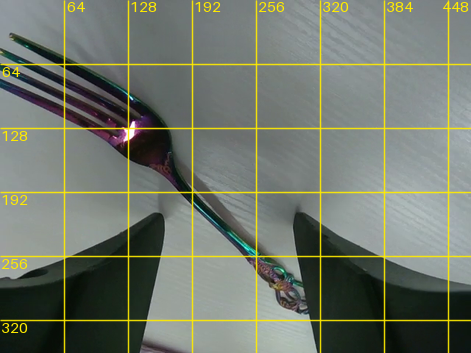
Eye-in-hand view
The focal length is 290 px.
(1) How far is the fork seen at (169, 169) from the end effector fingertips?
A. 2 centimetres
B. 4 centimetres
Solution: B.
